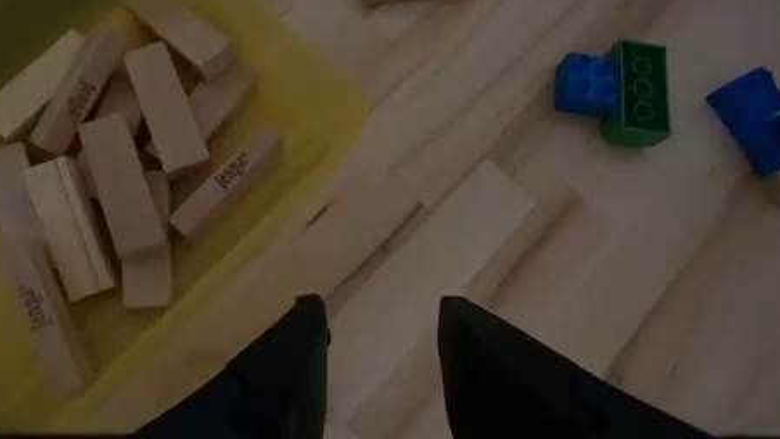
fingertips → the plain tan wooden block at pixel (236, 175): 21.0 cm
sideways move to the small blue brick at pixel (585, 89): right 14.3 cm
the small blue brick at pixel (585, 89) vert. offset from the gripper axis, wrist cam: up 2.0 cm
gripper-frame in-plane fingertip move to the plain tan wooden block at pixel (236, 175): left 6.6 cm, down 2.0 cm
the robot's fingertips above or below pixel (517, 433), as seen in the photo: above
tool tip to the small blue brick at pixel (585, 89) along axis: 26.0 cm
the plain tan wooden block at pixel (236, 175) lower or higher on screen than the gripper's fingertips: higher
